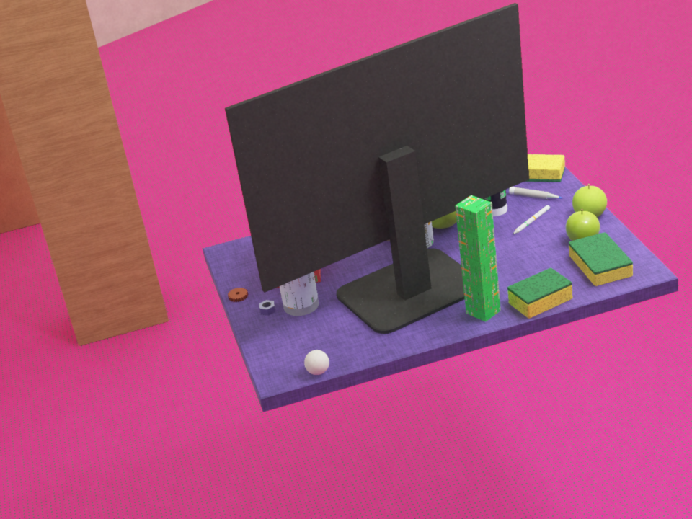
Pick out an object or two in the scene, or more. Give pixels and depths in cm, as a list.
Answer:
- sponge [540, 293]: 204.9 cm
- marker [533, 193]: 236.9 cm

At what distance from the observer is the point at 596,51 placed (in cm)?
476.7

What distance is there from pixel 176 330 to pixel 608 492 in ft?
4.463

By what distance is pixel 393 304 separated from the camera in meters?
2.122

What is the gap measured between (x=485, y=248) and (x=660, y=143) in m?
2.284

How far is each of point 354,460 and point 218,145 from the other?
6.065 ft

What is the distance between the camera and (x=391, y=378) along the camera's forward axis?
323.6 centimetres

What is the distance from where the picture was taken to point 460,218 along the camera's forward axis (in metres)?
1.981

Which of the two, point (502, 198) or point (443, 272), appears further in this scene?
point (502, 198)

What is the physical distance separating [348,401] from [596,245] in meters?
1.178

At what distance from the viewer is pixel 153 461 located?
3086 mm

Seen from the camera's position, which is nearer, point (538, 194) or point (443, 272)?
point (443, 272)

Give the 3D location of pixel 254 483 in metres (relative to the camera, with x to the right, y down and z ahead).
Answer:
(-0.220, 0.536, 2.969)

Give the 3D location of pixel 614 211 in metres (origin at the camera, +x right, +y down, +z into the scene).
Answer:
(0.818, -0.146, 3.778)

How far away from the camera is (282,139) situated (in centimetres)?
189.8

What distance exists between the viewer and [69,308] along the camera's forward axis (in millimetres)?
3485

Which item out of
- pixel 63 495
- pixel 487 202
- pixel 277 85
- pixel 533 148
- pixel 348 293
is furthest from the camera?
pixel 277 85

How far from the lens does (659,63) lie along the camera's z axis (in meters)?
4.607
